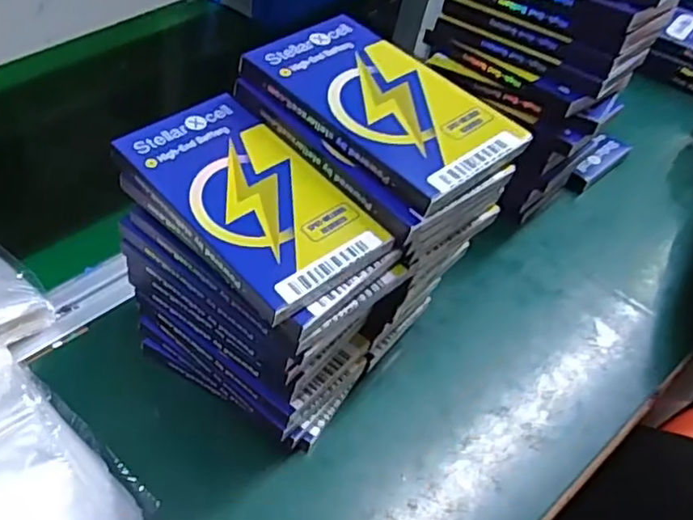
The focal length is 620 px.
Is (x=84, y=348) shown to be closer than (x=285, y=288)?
No

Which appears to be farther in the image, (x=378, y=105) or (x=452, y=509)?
(x=452, y=509)

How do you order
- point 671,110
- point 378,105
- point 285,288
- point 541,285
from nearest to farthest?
point 285,288 < point 378,105 < point 541,285 < point 671,110

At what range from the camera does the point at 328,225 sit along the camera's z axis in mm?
312

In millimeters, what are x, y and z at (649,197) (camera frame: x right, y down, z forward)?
(261, -50, 631)

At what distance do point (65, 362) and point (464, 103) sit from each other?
29.2 centimetres

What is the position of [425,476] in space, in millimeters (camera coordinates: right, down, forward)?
(48, 136, 392)

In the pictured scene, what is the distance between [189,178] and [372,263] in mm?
100

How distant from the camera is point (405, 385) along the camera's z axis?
43.7 centimetres

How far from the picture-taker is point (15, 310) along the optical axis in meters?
0.381

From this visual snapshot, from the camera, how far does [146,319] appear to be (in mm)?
395

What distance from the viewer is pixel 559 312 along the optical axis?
0.514 m

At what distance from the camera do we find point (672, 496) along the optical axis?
0.612 meters

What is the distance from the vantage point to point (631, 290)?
1.762ft

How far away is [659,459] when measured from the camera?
2.185 ft

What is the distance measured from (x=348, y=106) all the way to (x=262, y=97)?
0.158 feet

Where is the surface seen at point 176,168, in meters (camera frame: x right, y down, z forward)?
(-0.087, -0.046, 0.316)

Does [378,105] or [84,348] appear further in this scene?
[84,348]

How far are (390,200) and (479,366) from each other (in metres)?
0.197

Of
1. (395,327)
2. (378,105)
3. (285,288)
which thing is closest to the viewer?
(285,288)

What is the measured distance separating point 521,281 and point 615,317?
0.071m

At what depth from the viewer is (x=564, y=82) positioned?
49.7 centimetres

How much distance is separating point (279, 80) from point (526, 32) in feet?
0.784
